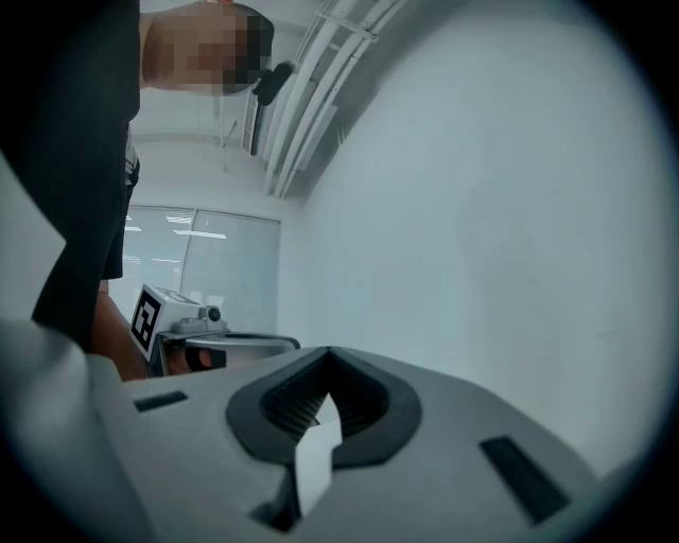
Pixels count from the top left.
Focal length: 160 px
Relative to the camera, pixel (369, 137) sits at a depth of 90.3 cm.
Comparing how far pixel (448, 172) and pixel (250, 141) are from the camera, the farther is pixel (250, 141).
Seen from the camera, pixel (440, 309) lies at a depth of 49.8 cm.
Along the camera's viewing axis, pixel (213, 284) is 143.9 cm out.
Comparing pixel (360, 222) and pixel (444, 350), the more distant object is pixel (360, 222).
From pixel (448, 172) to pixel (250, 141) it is 180.0 cm.
